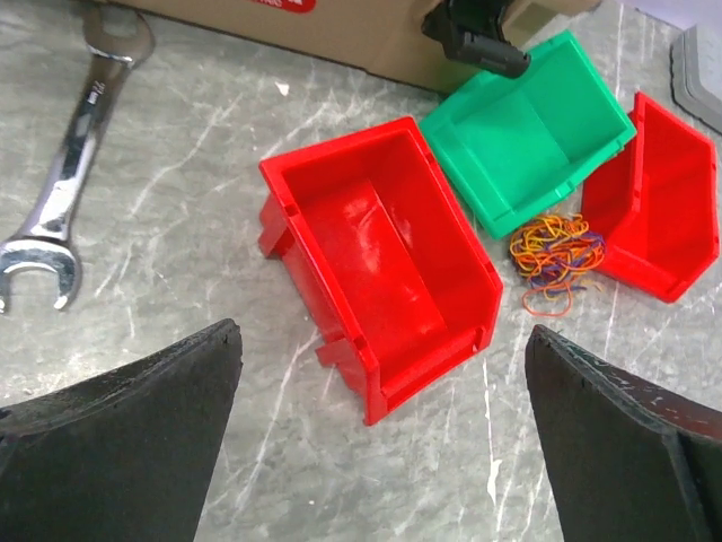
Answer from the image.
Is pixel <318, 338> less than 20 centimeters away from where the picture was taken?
no
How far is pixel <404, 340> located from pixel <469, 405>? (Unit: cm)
7.8 centimeters
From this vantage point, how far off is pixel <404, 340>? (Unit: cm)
38.5 centimeters
